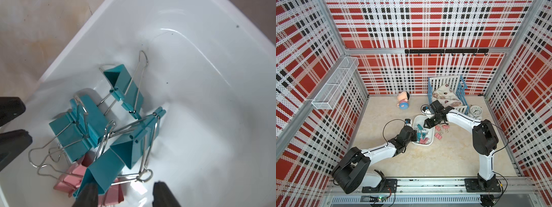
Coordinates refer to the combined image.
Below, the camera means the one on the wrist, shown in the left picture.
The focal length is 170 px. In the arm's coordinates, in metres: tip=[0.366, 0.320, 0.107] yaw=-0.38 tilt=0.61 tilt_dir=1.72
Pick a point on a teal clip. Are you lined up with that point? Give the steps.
Teal clip: pixel (104, 168)
Spot straight below the gripper: (152, 155)
Offset right in the image ≈ -0.037 m
Offset up in the image ≈ -0.005 m
Image right, in the arm's axes = (cos(yaw), sin(yaw)) = (cos(-0.38), sin(-0.38)) = (0.929, -0.371)
Image up, in the arm's axes = (-sin(yaw), cos(yaw)) = (0.371, 0.929)
Move = offset right * image right + offset up * image up = -0.037 * (0.929, -0.371) + (-0.005) * (0.371, 0.929) = (-0.036, 0.009) m
Goal = tip + move = (0.366, 0.320) + (-0.036, 0.009) = (0.330, 0.329) m
Distance to move = sqrt((-0.036)^2 + 0.009^2) = 0.037 m
Lined up (within 0.02 m)? 0.037 >= 0.02, so no
